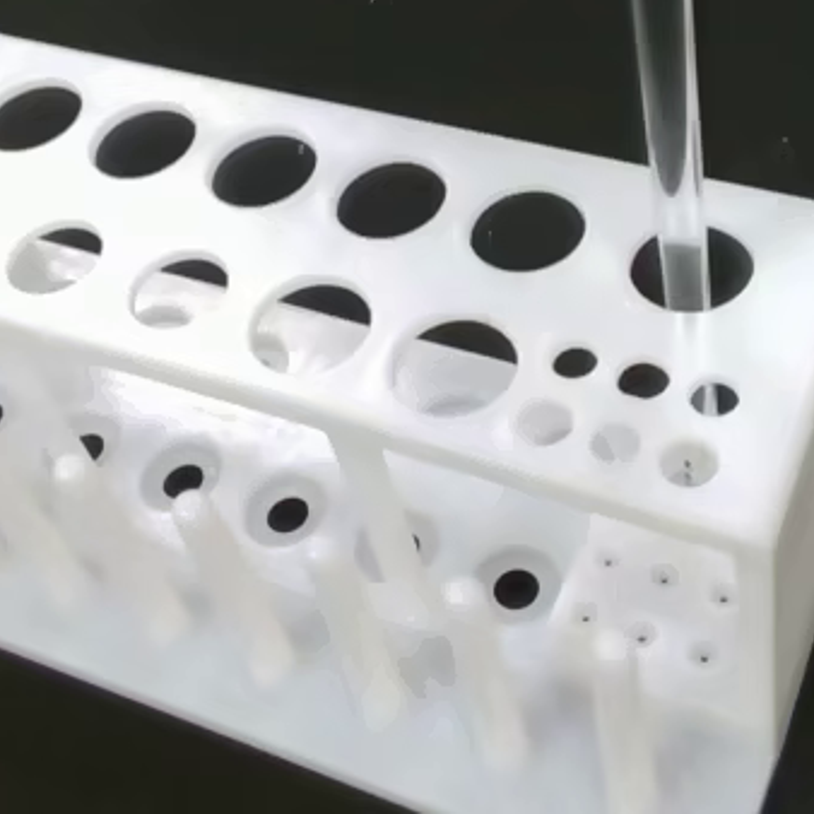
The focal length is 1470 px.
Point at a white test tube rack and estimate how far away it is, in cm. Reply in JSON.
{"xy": [350, 470], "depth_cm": 26.2}
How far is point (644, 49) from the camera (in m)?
0.200
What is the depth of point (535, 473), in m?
0.235
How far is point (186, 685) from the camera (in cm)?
31.2
